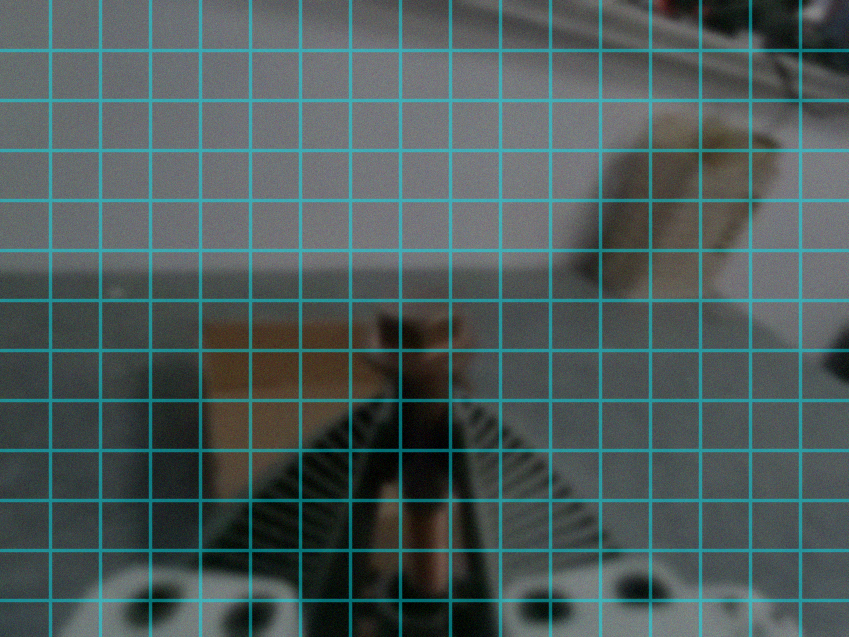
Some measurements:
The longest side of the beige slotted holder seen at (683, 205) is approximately 0.22 metres.
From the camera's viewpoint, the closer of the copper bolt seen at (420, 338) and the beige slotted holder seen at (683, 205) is the copper bolt.
